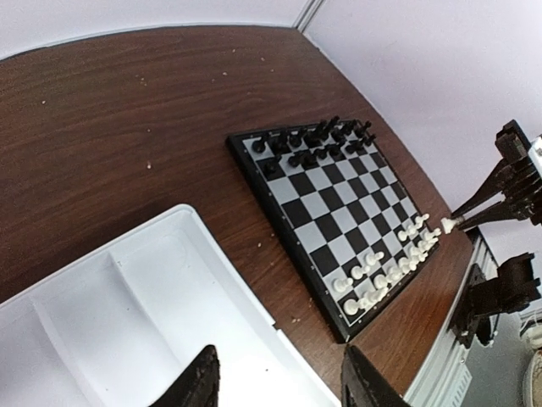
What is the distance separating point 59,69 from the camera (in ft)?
0.94

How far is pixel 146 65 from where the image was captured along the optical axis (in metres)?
0.36

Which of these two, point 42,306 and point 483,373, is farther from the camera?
point 483,373

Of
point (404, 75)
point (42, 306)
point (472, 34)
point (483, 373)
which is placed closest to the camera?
point (42, 306)

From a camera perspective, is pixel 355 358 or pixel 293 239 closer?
pixel 355 358

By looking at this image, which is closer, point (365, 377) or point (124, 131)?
point (365, 377)

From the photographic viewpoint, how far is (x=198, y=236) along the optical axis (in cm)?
25.3

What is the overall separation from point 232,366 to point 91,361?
0.416ft

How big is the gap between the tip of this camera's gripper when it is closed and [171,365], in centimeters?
17.1

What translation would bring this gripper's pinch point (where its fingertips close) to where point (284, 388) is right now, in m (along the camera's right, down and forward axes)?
(0.005, 0.121, 0.151)

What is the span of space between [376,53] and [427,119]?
0.20 meters

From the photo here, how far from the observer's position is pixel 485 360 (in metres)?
0.40

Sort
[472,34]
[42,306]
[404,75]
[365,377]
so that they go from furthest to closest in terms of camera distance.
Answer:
[404,75], [472,34], [42,306], [365,377]

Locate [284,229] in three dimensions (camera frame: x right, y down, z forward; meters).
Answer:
(0.006, 0.020, 0.318)

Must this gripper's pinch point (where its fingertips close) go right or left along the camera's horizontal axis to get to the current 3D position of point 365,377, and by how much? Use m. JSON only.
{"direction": "right", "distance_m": 0.024}

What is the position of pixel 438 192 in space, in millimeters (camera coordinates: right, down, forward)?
(356, -44, 569)

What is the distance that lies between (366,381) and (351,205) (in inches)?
12.93

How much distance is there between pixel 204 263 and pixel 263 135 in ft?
0.60

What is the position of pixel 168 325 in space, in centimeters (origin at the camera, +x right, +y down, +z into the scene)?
(-9.8, 10.1, 22.8)

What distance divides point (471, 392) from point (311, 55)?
0.76 metres

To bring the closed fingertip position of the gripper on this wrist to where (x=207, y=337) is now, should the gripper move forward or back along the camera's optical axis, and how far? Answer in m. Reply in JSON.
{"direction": "forward", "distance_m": 0.145}

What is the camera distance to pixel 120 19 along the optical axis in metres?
0.37

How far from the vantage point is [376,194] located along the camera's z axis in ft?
1.38

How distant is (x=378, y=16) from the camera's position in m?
0.54

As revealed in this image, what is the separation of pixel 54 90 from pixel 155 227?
0.26 meters

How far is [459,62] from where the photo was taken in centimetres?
47.0

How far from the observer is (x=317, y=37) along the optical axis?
0.68 metres
